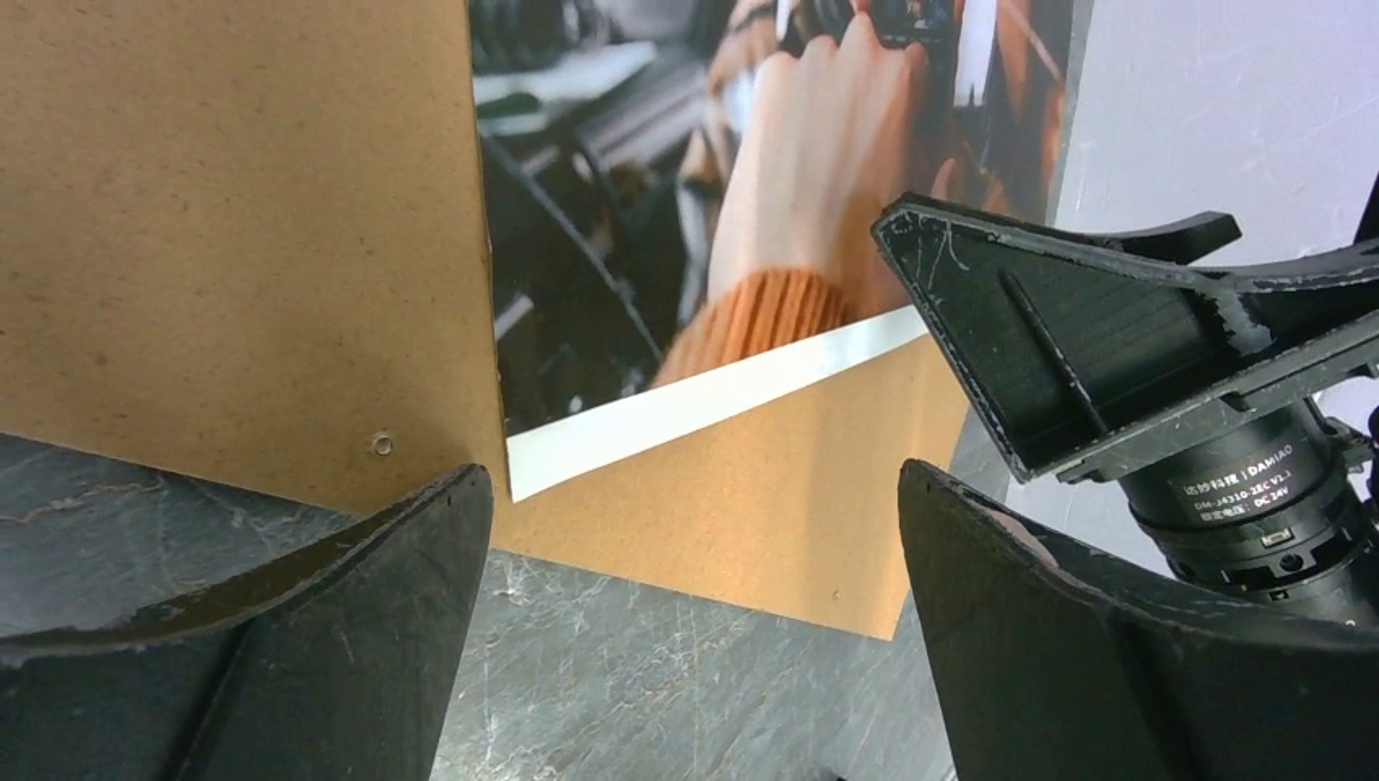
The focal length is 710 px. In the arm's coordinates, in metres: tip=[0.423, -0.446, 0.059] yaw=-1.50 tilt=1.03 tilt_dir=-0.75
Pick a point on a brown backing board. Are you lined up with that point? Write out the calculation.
Brown backing board: at (246, 321)
Where the gripper would land if lowered straight down: (562, 441)
Offset right in the image: about -0.064 m
Offset up in the image: about 0.038 m
Image right, in the arm's axes = (cos(yaw), sin(yaw)) = (cos(-1.50), sin(-1.50)) = (0.071, -0.997)
Image up, in the arm's axes = (-sin(yaw), cos(yaw)) = (0.997, 0.071)
Move = offset right * image right + offset up * image up = -0.064 * (0.071, -0.997) + 0.038 * (0.997, 0.071) = (0.033, 0.067) m
Target = tip + move = (0.423, -0.446) + (0.033, 0.067) = (0.456, -0.379) m
Length of the move = sqrt(0.033^2 + 0.067^2) = 0.075 m
Lined up (within 0.02 m)? 0.075 >= 0.02, so no
